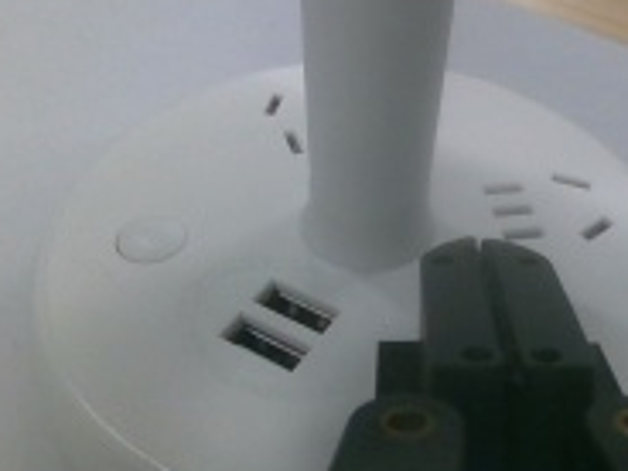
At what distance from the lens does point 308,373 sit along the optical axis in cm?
11.0

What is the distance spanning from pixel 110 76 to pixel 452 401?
0.583ft

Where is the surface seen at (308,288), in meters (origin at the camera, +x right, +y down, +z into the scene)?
(0.000, 0.009, 0.122)

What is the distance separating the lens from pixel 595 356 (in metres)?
0.079

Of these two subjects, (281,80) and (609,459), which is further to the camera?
(281,80)

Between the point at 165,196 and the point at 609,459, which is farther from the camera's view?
the point at 165,196

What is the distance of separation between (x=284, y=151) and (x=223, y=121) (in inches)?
0.68

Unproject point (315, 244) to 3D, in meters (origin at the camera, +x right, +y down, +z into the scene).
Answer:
(0.001, 0.002, 0.127)

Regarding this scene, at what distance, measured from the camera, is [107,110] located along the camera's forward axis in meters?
0.214

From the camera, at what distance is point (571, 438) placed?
0.236 feet

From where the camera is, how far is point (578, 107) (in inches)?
8.37

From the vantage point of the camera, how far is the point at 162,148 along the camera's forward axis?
0.498 ft

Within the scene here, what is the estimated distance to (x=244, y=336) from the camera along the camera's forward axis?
0.381 feet

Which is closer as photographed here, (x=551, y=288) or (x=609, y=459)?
(x=609, y=459)

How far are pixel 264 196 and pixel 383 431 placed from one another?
3.04 inches

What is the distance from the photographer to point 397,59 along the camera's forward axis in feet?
0.327
